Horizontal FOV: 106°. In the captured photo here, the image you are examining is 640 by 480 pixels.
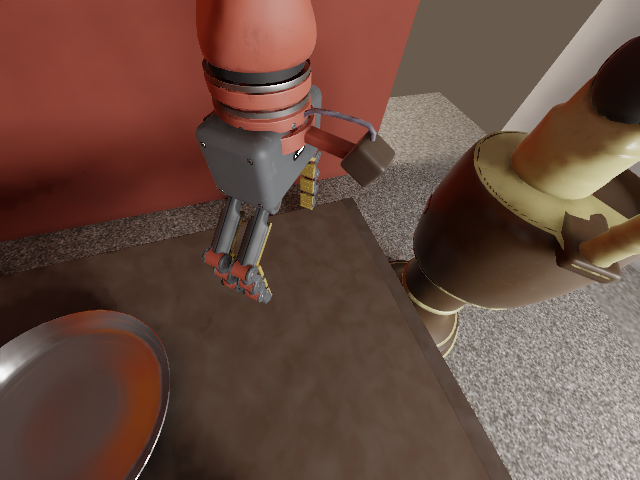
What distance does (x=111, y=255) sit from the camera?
0.56 metres

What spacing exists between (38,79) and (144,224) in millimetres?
794

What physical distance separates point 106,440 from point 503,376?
1554 mm

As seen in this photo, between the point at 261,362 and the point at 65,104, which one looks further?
the point at 65,104

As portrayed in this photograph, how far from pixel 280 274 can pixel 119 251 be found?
0.38 meters

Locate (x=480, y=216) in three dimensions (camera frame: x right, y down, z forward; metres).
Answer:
(0.328, -0.048, 0.495)

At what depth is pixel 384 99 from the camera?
1.48 metres

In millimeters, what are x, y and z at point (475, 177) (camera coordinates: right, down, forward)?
(323, -130, 504)

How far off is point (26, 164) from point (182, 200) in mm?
653

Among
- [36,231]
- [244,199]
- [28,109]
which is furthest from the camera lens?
[36,231]

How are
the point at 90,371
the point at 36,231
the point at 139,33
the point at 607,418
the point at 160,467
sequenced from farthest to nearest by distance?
the point at 36,231 → the point at 607,418 → the point at 139,33 → the point at 90,371 → the point at 160,467

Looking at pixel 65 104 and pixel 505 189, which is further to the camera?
pixel 65 104

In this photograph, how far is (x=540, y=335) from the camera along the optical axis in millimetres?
1348

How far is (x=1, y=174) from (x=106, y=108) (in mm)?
602

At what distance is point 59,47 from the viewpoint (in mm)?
855

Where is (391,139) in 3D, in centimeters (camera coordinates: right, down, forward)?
(65.8, -92.5, 223.2)

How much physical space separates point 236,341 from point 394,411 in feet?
1.07

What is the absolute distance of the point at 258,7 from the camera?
0.10 m

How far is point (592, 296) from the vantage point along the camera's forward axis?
59.54 inches

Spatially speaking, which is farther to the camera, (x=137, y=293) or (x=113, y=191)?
(x=113, y=191)

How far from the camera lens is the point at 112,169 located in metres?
1.26

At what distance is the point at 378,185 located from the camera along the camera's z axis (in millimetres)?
1887

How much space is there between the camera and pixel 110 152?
3.904 ft
